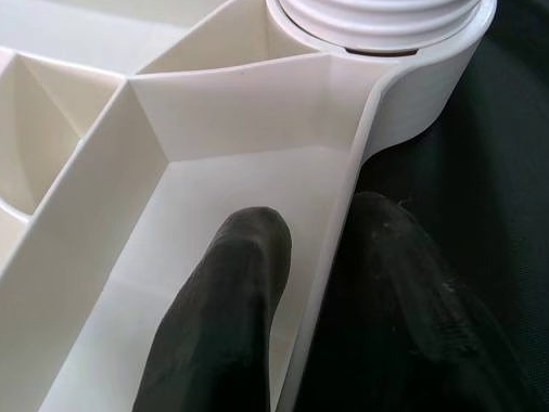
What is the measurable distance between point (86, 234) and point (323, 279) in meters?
0.068

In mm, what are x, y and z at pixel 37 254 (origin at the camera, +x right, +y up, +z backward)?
(-53, -11, -99)

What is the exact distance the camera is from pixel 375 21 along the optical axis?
94 millimetres

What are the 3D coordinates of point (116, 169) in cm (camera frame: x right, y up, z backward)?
(-4.3, 1.0, -12.0)

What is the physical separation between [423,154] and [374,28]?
4.5 cm

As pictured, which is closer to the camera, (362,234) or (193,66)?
(362,234)

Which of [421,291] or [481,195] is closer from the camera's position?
[421,291]

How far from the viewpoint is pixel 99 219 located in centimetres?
11.6

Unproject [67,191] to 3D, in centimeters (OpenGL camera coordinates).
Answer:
(-5.0, 0.4, -10.6)

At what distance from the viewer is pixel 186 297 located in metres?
0.066

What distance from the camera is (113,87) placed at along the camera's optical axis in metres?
0.116

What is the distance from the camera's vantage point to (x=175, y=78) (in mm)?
115

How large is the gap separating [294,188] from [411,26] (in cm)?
5.5

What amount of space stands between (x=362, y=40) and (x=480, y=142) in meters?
0.051

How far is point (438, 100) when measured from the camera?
0.117 meters

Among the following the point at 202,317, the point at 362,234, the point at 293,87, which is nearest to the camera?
the point at 202,317

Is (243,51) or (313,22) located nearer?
(313,22)

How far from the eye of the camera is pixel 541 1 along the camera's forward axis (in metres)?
0.146

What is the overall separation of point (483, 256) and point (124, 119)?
100 millimetres

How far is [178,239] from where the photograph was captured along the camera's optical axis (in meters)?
0.128

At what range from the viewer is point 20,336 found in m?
0.097

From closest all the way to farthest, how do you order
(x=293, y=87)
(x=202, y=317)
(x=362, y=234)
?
(x=202, y=317) → (x=362, y=234) → (x=293, y=87)

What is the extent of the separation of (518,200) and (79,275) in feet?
0.379
